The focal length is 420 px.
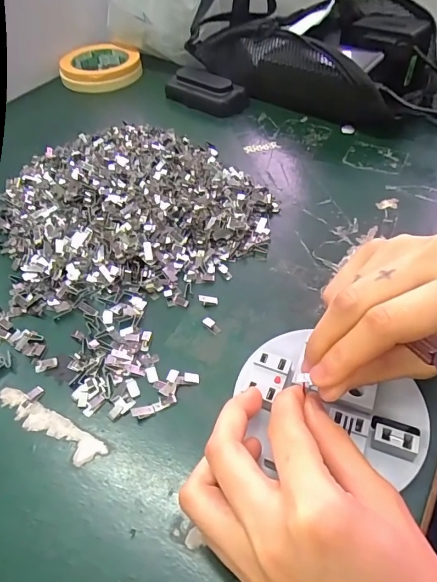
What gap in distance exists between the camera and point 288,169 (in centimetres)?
40.8

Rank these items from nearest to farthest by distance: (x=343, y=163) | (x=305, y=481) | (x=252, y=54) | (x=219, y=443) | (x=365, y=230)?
(x=305, y=481), (x=219, y=443), (x=365, y=230), (x=343, y=163), (x=252, y=54)

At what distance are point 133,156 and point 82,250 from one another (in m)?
0.121

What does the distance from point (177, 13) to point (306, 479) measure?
0.563 m

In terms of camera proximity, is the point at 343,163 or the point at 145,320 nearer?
the point at 145,320

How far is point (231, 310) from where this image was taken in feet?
0.978

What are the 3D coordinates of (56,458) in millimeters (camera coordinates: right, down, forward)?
(-91, 94, 234)

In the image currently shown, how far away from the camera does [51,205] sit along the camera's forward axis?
358mm

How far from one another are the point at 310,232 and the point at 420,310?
0.184 metres

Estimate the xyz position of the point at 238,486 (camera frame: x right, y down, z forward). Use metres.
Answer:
(0.008, 0.078, 0.167)

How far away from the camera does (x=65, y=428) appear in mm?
246

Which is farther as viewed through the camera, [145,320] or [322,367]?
[145,320]

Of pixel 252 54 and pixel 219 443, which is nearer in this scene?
pixel 219 443

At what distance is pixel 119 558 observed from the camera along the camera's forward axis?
0.654 ft

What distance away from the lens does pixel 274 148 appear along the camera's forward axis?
0.436 m

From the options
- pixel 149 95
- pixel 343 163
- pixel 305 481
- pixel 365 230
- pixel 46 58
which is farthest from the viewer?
pixel 46 58

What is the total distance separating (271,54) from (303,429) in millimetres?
439

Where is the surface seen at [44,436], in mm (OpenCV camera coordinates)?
(-101, 85, 243)

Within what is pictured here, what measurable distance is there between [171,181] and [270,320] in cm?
16.4

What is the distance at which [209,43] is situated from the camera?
0.526 m

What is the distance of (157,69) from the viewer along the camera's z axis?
1.948 ft

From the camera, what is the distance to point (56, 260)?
32.5 cm

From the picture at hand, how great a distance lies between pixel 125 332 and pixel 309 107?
13.20 inches
